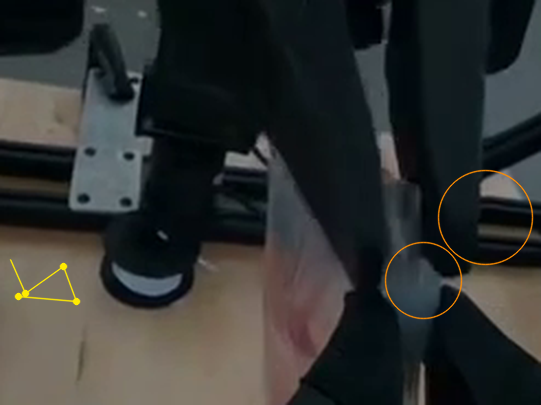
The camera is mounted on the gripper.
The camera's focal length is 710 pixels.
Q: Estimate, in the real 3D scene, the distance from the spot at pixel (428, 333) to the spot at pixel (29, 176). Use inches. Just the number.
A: 20.6
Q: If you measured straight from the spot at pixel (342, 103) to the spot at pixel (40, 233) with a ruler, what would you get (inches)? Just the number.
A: 18.7
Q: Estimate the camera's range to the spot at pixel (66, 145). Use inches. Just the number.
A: 24.1
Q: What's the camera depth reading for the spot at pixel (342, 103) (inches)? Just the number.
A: 3.9
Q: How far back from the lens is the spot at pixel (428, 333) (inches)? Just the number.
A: 3.6
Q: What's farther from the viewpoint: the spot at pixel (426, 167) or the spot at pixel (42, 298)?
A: spot at pixel (42, 298)
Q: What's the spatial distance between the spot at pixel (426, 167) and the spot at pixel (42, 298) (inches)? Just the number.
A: 17.3
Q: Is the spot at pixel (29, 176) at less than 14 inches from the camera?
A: nope
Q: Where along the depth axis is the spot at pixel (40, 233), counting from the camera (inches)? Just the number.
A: 21.2
